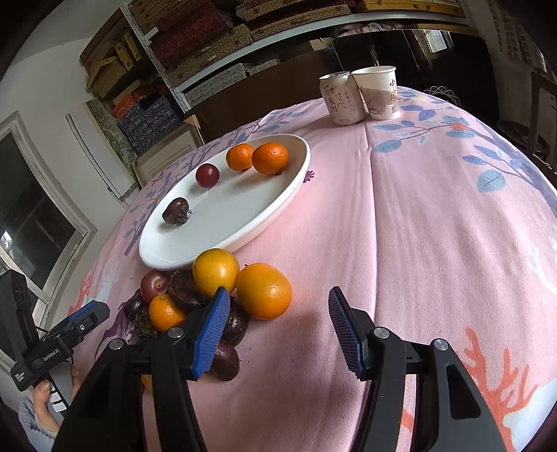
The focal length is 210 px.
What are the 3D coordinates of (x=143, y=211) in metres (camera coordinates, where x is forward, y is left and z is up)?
(0.458, 0.342, 0.065)

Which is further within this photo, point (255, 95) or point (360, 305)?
point (255, 95)

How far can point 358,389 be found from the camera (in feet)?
0.29

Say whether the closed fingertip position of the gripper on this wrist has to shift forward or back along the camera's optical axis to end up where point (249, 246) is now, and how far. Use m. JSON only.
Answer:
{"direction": "forward", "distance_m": 0.078}

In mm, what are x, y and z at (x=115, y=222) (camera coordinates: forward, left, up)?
(1157, 1135, 102)

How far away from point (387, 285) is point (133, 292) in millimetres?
302

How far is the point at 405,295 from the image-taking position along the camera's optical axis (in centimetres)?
11.3

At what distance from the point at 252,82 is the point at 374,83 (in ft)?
3.13

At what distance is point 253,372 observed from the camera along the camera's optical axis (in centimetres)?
12.1

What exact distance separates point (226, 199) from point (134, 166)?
147.4 centimetres

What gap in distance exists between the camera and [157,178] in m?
0.63

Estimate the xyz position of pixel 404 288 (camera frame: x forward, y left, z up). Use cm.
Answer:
(11.6, -7.8, -3.2)

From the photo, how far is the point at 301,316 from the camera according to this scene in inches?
5.39

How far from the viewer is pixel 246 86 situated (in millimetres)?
930

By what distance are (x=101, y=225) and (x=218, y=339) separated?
1.50 meters

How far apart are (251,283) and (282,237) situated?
0.07 metres

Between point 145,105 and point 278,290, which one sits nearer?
point 278,290

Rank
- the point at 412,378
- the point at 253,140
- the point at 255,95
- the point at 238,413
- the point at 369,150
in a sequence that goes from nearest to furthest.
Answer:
the point at 412,378
the point at 238,413
the point at 369,150
the point at 253,140
the point at 255,95

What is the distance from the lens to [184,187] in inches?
13.47

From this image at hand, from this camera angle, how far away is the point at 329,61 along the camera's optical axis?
0.78m

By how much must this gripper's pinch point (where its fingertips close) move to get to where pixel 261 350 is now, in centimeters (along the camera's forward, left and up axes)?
(0.2, 1.4, -4.0)

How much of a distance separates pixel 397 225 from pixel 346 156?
132 mm

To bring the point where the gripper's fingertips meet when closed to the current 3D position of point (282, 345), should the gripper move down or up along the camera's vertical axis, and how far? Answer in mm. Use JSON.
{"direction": "down", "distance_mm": 34}

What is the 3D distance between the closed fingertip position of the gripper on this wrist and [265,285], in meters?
0.01

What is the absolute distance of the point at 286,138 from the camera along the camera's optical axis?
0.28 meters

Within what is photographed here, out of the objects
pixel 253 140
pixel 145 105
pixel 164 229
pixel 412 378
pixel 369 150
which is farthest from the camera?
pixel 145 105

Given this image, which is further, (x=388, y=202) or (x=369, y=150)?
(x=369, y=150)
